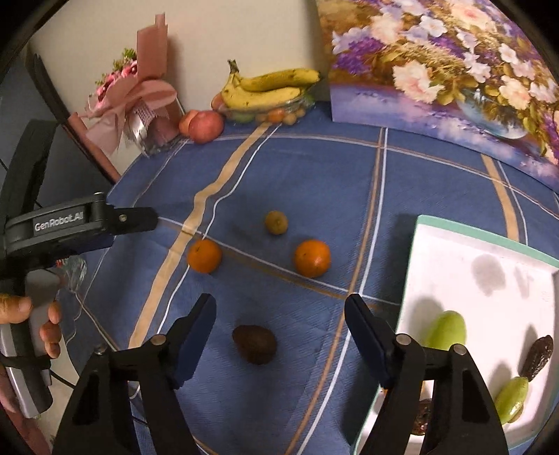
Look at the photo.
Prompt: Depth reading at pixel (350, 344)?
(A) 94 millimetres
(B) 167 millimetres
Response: (B)

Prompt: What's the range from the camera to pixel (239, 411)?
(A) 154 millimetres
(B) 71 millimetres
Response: (A)

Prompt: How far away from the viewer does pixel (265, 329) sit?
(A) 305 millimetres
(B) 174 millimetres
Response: (B)

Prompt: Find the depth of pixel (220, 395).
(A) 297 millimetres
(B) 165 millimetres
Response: (B)

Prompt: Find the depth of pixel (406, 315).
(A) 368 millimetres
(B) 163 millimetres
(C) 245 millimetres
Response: (B)

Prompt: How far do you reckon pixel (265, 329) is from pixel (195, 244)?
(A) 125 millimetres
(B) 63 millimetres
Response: (A)

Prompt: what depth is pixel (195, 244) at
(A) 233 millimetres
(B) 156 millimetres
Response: (A)

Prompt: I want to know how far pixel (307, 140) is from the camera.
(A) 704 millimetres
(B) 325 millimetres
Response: (B)

